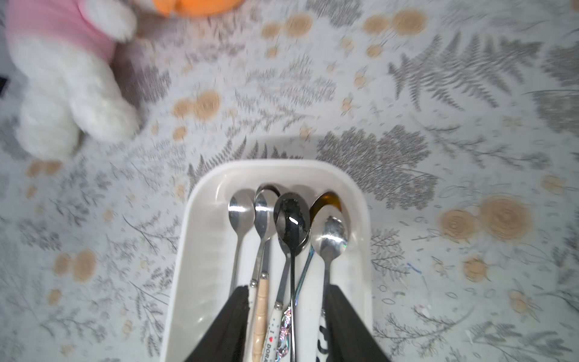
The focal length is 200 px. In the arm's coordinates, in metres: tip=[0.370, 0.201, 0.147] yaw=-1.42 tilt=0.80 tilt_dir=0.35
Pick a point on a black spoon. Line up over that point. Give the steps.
Black spoon: pixel (293, 219)
Where the gripper would land: (311, 272)
Gap right in the image ≈ -0.015 m
Gap up in the image ≈ 0.047 m
Image right, in the arm's axes = (cos(yaw), sin(yaw)) = (cos(-1.42), sin(-1.42)) = (0.150, -0.989)
Image up, in the arm's axes = (-sin(yaw), cos(yaw)) = (0.989, 0.150)
Move = gap right · image right + gap up · image up = -0.015 · (0.150, -0.989) + 0.047 · (0.989, 0.150) = (0.044, 0.022) m
Goal = tip + move = (0.370, 0.201) + (0.044, 0.022) = (0.414, 0.223) m
Distance to move = √(0.044² + 0.022²) = 0.049 m
Lined up before moving (within 0.02 m)? 0.049 ≥ 0.02, so no
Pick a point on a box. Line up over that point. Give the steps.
Box: pixel (203, 250)
Where the gripper would land: (311, 272)
Gap right in the image ≈ -0.103 m
Gap up in the image ≈ 0.019 m
Image right, in the arm's axes = (cos(yaw), sin(yaw)) = (cos(-1.42), sin(-1.42)) = (0.150, -0.989)
Image up, in the arm's axes = (-sin(yaw), cos(yaw)) = (0.989, 0.150)
Move = gap right · image right + gap up · image up = -0.103 · (0.150, -0.989) + 0.019 · (0.989, 0.150) = (0.003, 0.105) m
Goal = tip + move = (0.370, 0.201) + (0.003, 0.105) = (0.373, 0.306) m
Distance to move = √(0.003² + 0.105²) = 0.105 m
Lined up before moving (within 0.02 m)? 0.105 ≥ 0.02, so no
